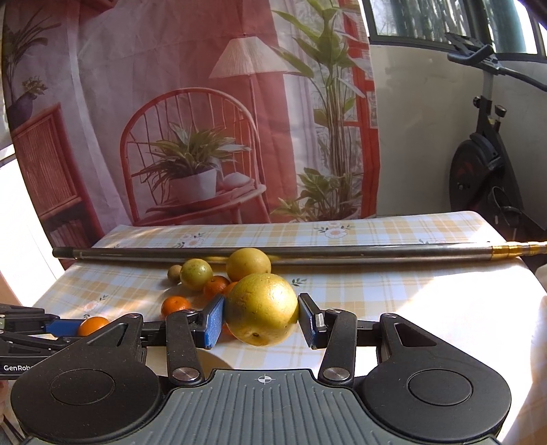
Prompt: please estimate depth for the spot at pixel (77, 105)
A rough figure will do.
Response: 49 cm or so.

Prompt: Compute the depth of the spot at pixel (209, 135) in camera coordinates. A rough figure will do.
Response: The depth is 67 cm.

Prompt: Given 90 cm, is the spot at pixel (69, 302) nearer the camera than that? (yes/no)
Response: yes

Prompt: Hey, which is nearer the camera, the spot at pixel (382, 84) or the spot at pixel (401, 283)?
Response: Going with the spot at pixel (401, 283).

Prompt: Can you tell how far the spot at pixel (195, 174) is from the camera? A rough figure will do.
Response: 71 cm from the camera.

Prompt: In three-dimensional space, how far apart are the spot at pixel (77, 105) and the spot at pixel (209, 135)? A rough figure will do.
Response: Roughly 40 cm.

